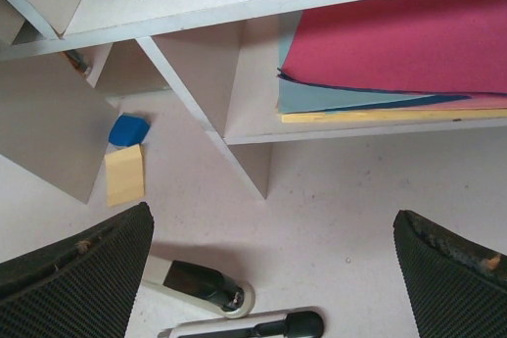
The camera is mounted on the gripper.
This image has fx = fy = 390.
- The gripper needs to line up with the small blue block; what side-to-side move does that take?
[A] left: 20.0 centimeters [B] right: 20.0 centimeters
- A
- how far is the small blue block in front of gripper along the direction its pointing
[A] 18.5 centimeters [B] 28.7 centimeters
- B
